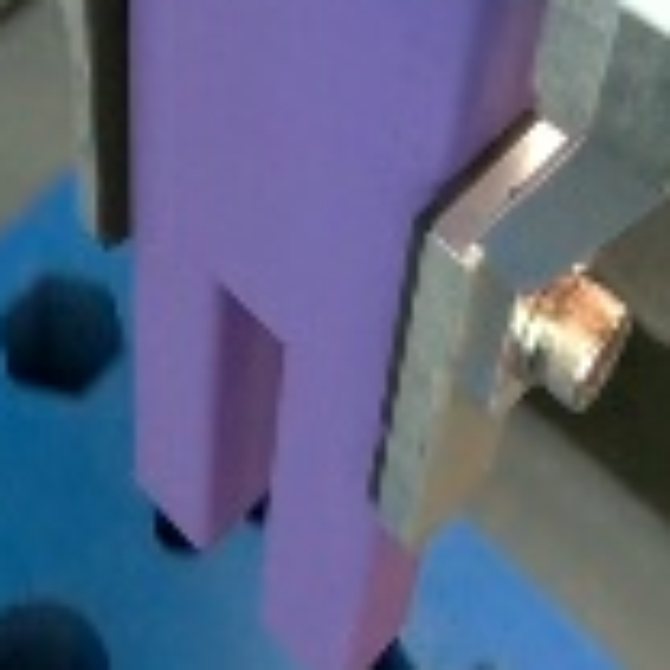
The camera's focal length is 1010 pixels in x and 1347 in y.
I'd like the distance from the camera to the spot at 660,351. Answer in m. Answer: Close to 0.361 meters.
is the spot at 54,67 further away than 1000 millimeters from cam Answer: No
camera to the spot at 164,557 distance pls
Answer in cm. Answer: Roughly 29.3 centimeters.
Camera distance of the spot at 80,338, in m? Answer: Depth: 0.360 meters.
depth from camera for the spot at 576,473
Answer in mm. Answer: It's 397 millimeters away.
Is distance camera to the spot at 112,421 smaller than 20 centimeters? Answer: No
